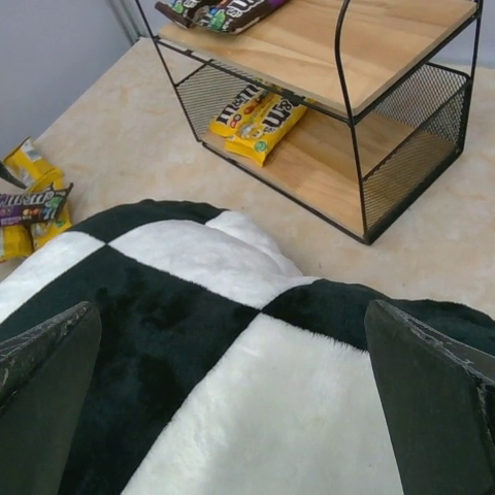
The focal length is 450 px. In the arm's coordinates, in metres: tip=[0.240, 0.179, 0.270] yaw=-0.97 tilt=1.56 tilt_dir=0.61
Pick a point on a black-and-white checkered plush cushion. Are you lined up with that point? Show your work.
Black-and-white checkered plush cushion: at (233, 406)
Where the gripper would land, going straight down: (281, 396)
Error right in the image ≈ -0.023 m
Error up in the image ≈ -0.003 m
Image right, in the arm's axes = (cos(yaw), sin(yaw)) = (cos(-0.97), sin(-0.97)) = (0.565, -0.825)
Image up, in the arm's axes = (-sin(yaw), cos(yaw)) = (0.825, 0.565)
Move = error right × image right + error up × image up = -0.023 × (0.565, -0.825) + (-0.003) × (0.825, 0.565) = (-0.015, 0.017) m
New position = tip + move = (0.240, 0.179) + (-0.015, 0.017) = (0.225, 0.196) m
Distance to move = √((-0.015)² + 0.017²) = 0.023 m
Lined up (within 0.02 m)? 0.023 ≥ 0.02, so no
